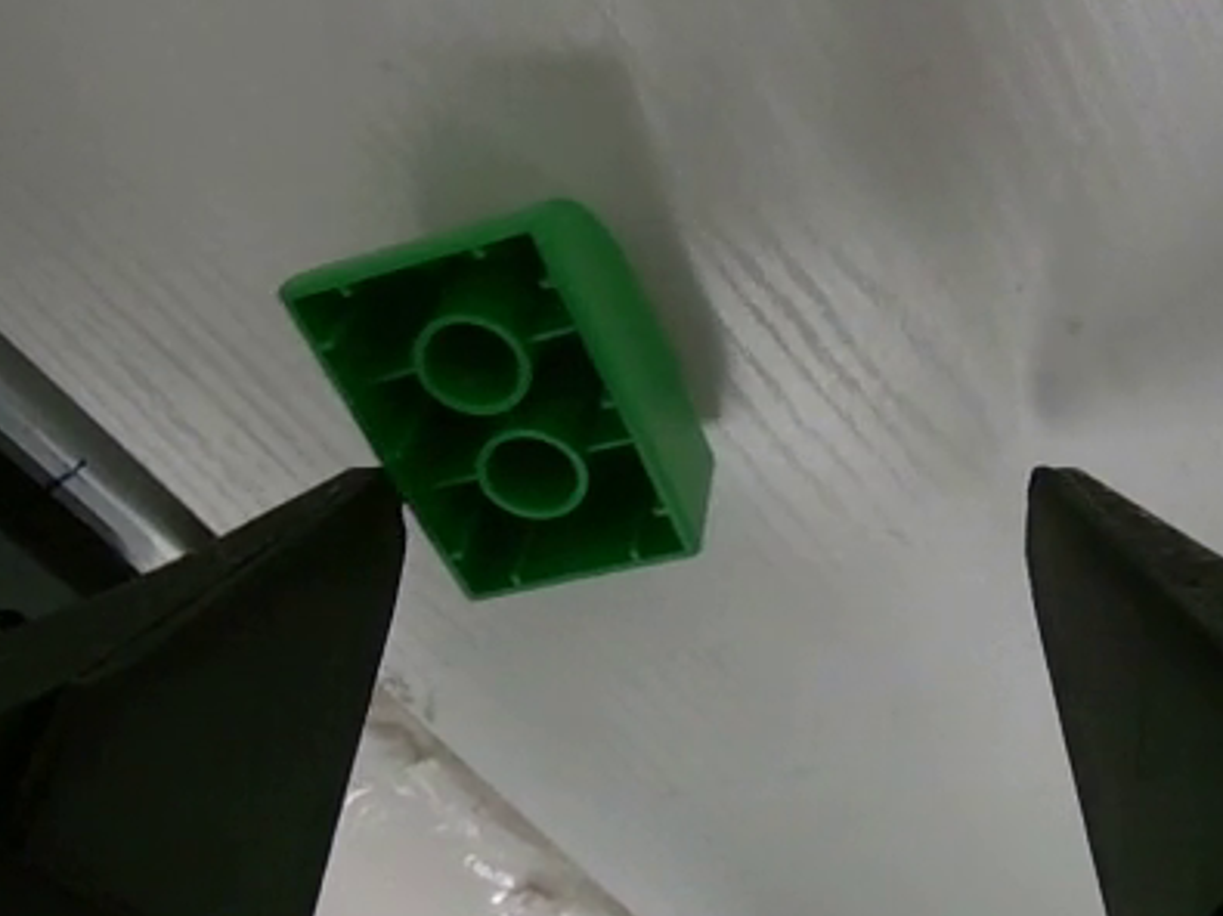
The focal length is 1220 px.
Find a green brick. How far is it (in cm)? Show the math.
Pixel: (512, 413)
Edges: (388, 469), (665, 331)
Apparent span = √((665 - 388)² + (469 - 331)²) = 309 px
Real span ≈ 3.7 cm
Depth = focal length · real span / apparent span = 1220 · 3.7 / 309 = 14.6 cm
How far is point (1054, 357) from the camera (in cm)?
15.4
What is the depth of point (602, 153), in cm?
14.3
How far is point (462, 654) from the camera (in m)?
0.19
